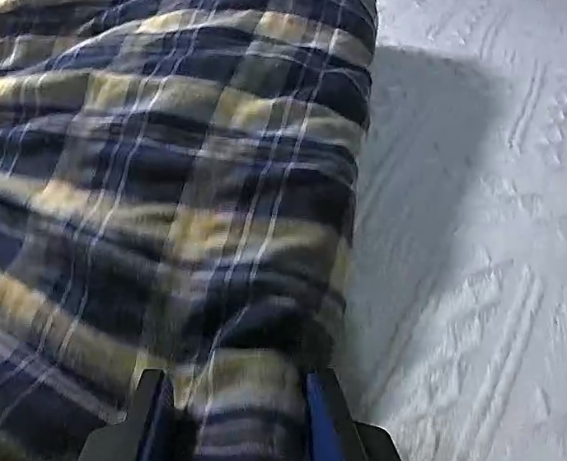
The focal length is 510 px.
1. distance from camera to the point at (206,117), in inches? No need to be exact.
Close to 6 inches.
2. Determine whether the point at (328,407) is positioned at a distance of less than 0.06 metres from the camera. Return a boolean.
False
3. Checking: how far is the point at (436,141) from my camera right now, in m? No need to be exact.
About 0.20 metres from the camera.
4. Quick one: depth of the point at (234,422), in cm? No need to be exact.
I'd estimate 11 centimetres.
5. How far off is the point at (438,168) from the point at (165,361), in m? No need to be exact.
Roughly 0.12 metres.
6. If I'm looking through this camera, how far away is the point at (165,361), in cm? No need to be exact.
About 12 centimetres.
